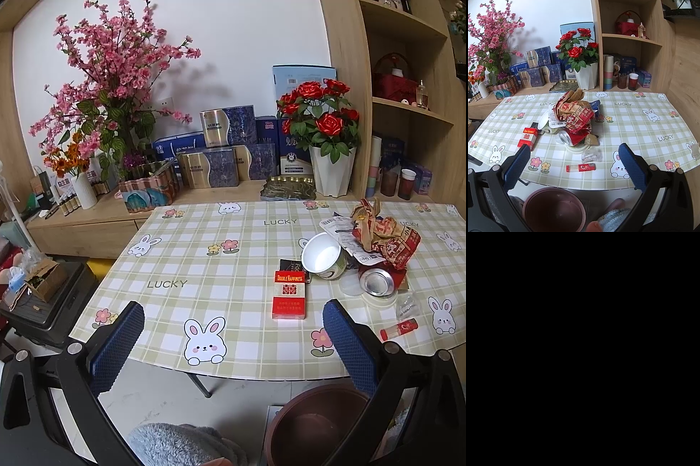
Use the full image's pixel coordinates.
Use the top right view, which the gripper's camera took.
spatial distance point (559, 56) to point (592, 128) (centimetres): 47
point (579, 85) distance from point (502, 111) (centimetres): 57
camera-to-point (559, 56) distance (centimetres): 58
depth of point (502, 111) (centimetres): 57
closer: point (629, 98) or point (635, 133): point (635, 133)
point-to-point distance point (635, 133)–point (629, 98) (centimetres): 26
